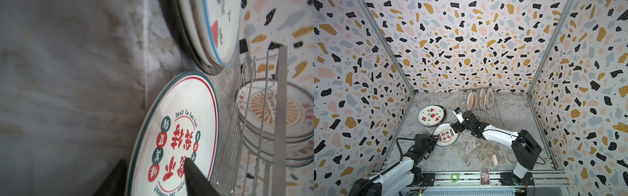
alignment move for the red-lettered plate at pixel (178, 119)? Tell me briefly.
Translate 2.8 cm to the right and 1.0 cm up.
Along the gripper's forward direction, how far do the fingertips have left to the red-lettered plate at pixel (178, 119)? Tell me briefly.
Something like 4.8 cm.
